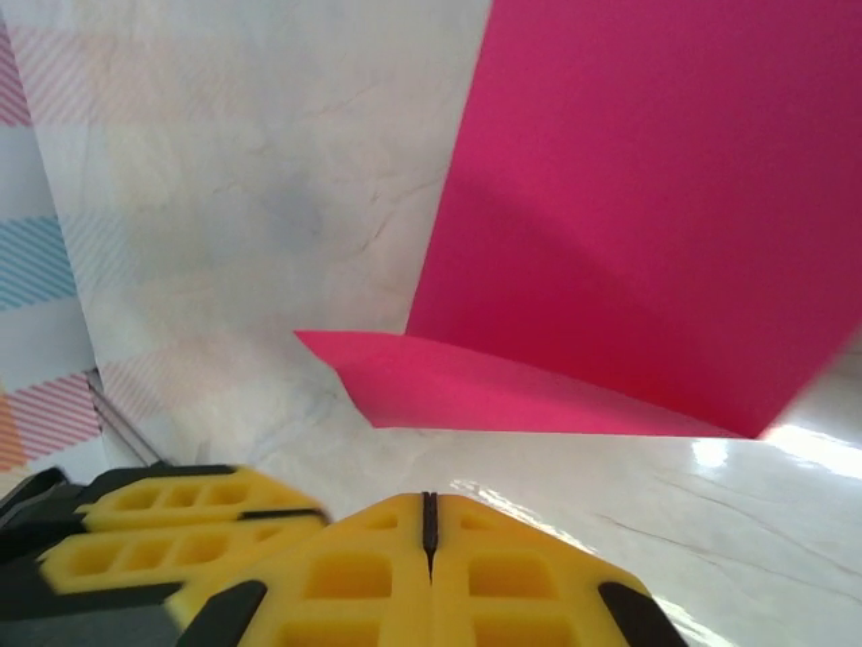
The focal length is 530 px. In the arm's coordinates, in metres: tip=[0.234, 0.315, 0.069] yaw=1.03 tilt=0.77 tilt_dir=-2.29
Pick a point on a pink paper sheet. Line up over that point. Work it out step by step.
Pink paper sheet: at (648, 236)
Spot straight below the gripper: (591, 408)
Error right in the picture ≈ 0.010 m
Error up in the picture ≈ 0.044 m
Picture right, in the arm's axes = (cos(yaw), sin(yaw)) = (cos(1.03), sin(1.03)) = (0.515, 0.857)
Picture up, in the arm's axes = (-sin(yaw), cos(yaw)) = (-0.857, 0.515)
Move = error right × picture right + error up × picture up = 0.010 × (0.515, 0.857) + 0.044 × (-0.857, 0.515) = (-0.033, 0.031) m
New position = tip + move = (0.234, 0.315) + (-0.033, 0.031) = (0.201, 0.346) m
Length of the move = √((-0.033)² + 0.031²) = 0.045 m
Lined up to begin with (within 0.02 m)? 0.045 ≥ 0.02, so no
